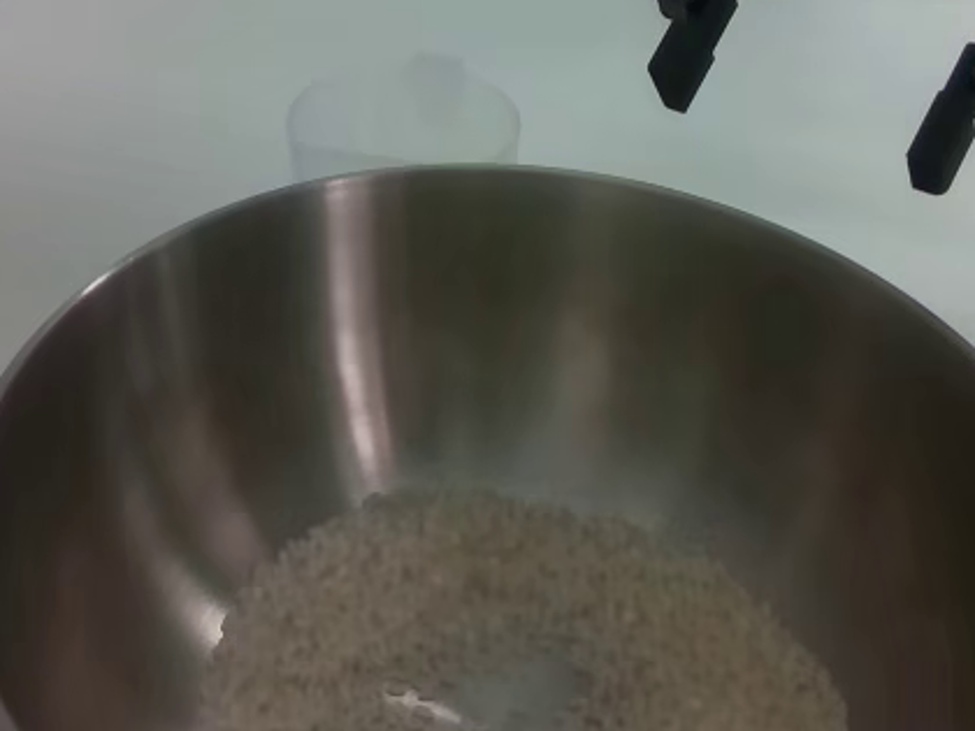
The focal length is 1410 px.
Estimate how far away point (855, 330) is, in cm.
34.4
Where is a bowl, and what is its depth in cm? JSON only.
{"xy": [586, 342], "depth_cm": 38.9}
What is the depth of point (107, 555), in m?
0.319
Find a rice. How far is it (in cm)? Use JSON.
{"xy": [430, 613], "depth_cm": 35.9}
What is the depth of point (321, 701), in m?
0.336
